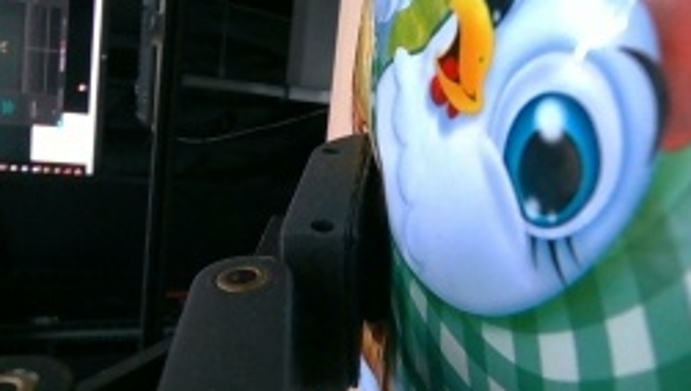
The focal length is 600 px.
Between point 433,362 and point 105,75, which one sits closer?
point 433,362

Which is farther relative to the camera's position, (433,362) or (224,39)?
(224,39)

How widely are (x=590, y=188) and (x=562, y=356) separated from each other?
1.8cm

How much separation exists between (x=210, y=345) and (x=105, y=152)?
5.880ft

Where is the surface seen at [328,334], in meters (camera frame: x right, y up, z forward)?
(-0.002, -0.021, 0.094)

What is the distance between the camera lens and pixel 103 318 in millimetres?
1881

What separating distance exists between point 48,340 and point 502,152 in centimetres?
196.0

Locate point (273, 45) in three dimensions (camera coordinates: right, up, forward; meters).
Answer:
(-0.205, 0.443, 1.796)

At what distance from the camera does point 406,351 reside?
3.57 inches

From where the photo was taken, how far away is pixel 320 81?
1703 mm

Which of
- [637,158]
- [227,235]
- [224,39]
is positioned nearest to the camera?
[637,158]

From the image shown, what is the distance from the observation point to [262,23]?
71.06 inches

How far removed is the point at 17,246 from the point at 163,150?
804mm

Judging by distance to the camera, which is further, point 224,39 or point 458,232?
point 224,39

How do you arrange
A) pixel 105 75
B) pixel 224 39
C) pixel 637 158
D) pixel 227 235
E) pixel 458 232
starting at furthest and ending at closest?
pixel 227 235
pixel 224 39
pixel 105 75
pixel 458 232
pixel 637 158

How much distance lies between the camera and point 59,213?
179.6cm

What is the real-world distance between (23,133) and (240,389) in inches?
68.21

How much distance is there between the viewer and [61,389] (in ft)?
0.233

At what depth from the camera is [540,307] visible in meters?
0.061

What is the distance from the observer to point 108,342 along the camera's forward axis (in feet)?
5.999

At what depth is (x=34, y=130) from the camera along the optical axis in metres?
1.603

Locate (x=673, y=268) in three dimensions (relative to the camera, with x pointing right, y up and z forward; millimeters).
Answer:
(28, -6, 48)
